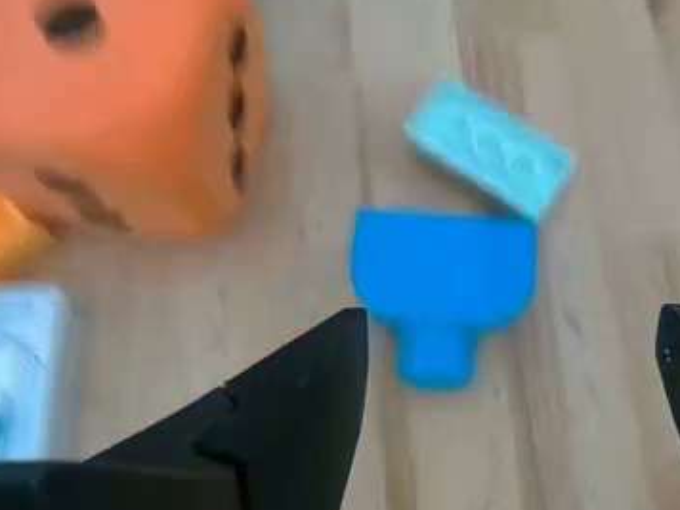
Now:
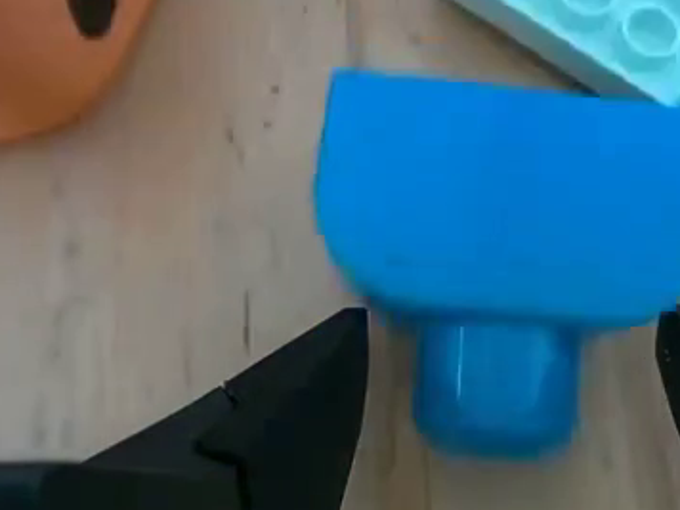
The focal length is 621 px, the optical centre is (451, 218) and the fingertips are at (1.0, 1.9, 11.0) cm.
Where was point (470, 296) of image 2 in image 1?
[423, 317]
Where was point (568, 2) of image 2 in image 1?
[479, 155]
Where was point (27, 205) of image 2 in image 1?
[199, 272]
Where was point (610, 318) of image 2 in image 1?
[484, 324]
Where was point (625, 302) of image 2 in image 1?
[490, 317]
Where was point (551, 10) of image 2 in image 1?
[471, 160]
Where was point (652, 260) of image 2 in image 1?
[503, 298]
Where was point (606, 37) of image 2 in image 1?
[500, 174]
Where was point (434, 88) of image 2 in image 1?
[408, 219]
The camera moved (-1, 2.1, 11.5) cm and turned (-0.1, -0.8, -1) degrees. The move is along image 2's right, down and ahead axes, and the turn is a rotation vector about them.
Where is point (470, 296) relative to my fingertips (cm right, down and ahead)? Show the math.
Match in image 1: (423, 317)
Lens distortion: small
Corrected for the turn = (423, 317) rotated by (0.1, 0.8, 1) degrees = (430, 315)
Shift in x = 430 - 470 = -40 px
Pixels from centre = 430 - 451 = -21 px
Depth = (focal length * move right - pixels from centre * move ahead) / shift = (621 * (-1) - (-21) * 11.5) / (-40) = (-621 - (-241.5)) / (-40) = -379.5 / (-40) = 9.5 cm
Right of the camera = (x - centre x) * depth / focal length = (470 - 451) * 9.5 / 621 = 0.3 cm
Down from the camera = (y - centre y) * depth / focal length = (296 - 218) * 9.5 / 621 = 1.2 cm
Offset = (right, down, depth) - fingertips = (0.3, 1.2, 9.5) - (1.0, 1.9, 11.0) = (-0.7, -0.7, -1.5) cm
Between the fingers? maybe
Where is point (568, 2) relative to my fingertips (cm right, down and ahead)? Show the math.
Match in image 1: (479, 155)
Lens distortion: small
Corrected for the turn = (479, 155) rotated by (0.1, 0.8, 1) degrees = (489, 154)
Shift in y = 154 - 2 = 152 px
Pixels from centre = 154 - 218 = -64 px
Depth = (focal length * move down - pixels from centre * move ahead) / shift = (621 * 2.1 - (-64) * 11.5) / 152 = (1304.1 - (-736)) / 152 = 2040.1 / 152 = 13.4 cm
Right of the camera = (x - centre x) * depth / focal length = (568 - 451) * 13.4 / 621 = 2.5 cm
Down from the camera = (y - centre y) * depth / focal length = (2 - 218) * 13.4 / 621 = -4.7 cm
Offset = (right, down, depth) - fingertips = (2.5, -4.7, 13.4) - (1.0, 1.9, 11.0) = (1.5, -6.6, 2.4) cm
Between the fingers? no
